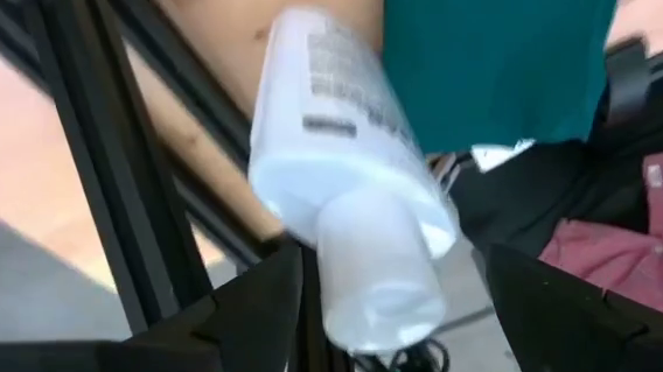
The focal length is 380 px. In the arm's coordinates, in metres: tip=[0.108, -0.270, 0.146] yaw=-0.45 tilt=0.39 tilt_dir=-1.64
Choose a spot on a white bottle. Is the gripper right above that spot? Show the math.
White bottle: pixel (340, 176)
Spot straight below the gripper: (393, 256)
Error right in the picture ≈ -0.012 m
Error up in the picture ≈ 0.012 m
Picture right, in the arm's axes = (cos(yaw), sin(yaw)) = (cos(-0.45), sin(-0.45)) = (0.900, -0.435)
Picture up, in the arm's axes = (-sin(yaw), cos(yaw)) = (0.435, 0.900)
Move = error right × picture right + error up × picture up = -0.012 × (0.900, -0.435) + 0.012 × (0.435, 0.900) = (-0.006, 0.016) m
Goal = tip + move = (0.108, -0.270) + (-0.006, 0.016) = (0.102, -0.254) m
Distance to move = √((-0.006)² + 0.016²) = 0.017 m
Lined up (within 0.02 m)? 0.017 < 0.02, so yes
